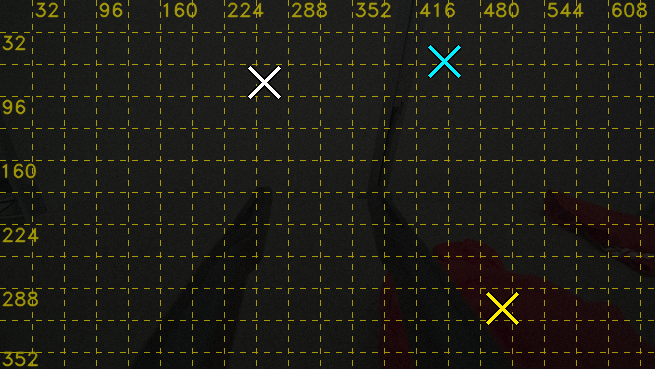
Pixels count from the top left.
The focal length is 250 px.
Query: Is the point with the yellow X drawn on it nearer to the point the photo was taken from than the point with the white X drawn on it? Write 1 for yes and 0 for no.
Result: 1
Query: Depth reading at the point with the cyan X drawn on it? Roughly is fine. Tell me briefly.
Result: Around 62 cm.
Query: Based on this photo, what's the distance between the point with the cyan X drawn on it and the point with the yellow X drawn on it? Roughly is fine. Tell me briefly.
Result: Roughly 62 cm in a straight line.
